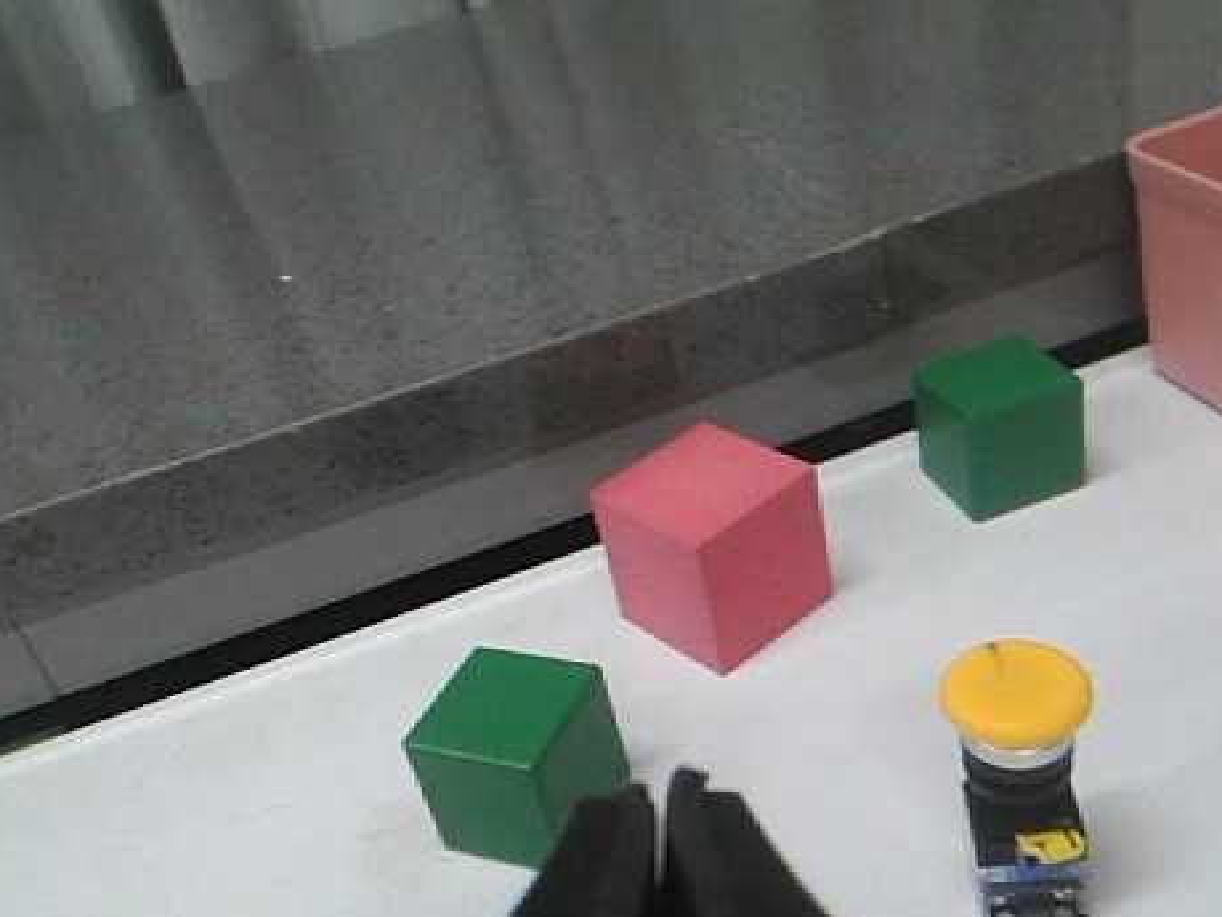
- Quick check: width of the pink cube at (710, 524)?
- About 9.1 centimetres
- Find the depth of the green cube at (514, 742).
- About 39.5 centimetres
- Depth to the pink cube at (710, 524), please.
- About 44.9 centimetres
